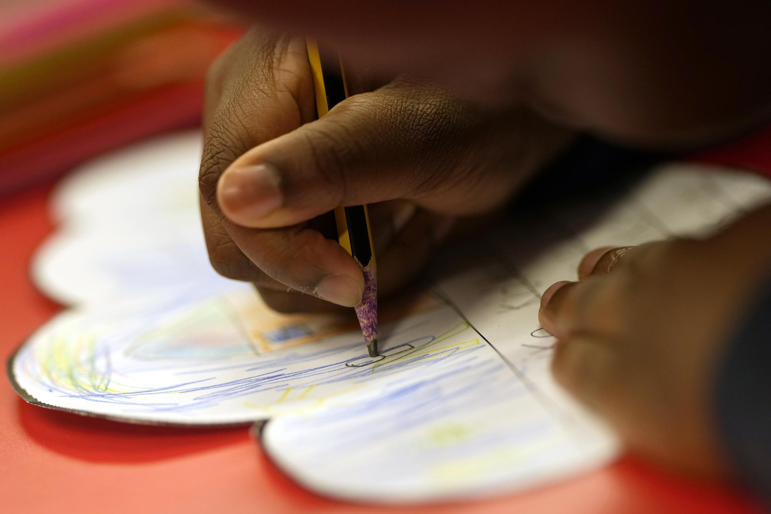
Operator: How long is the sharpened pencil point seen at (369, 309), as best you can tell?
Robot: Best guess, 2.1cm.
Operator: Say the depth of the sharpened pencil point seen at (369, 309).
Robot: Around 22.0cm.
